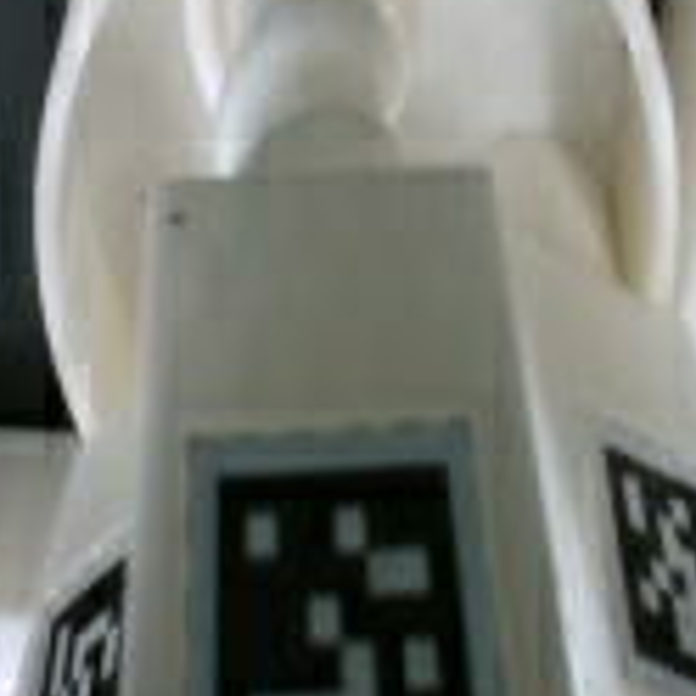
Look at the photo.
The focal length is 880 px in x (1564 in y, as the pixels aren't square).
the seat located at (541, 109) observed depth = 6.0in
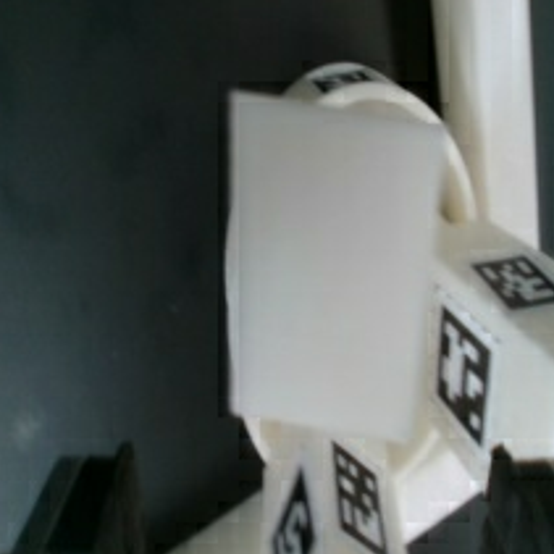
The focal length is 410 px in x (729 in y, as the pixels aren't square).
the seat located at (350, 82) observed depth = 6.1in
